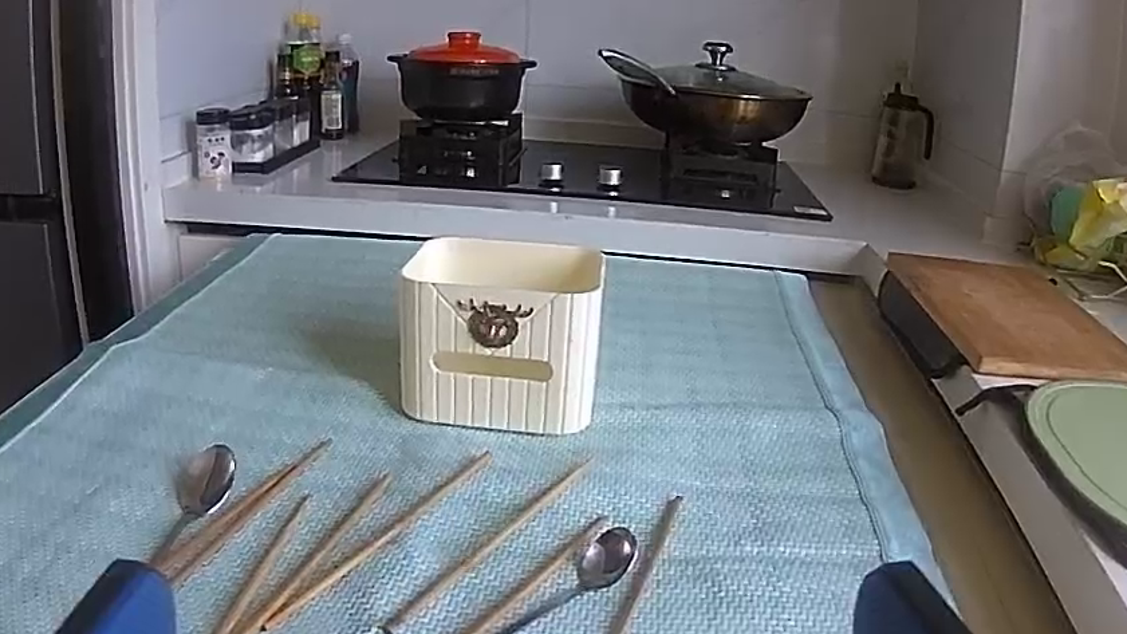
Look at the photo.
Q: The wooden board at pixel (x=1004, y=315) would fall on which page of a book spread, right or left, if the image is printed mirrored? Answer in JSON.
A: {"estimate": "left"}
Q: Suppose a sheet of paper hides the photo's left half. Would most of the wooden board at pixel (x=1004, y=315) be hidden? Answer in JSON.
A: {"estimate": "no"}
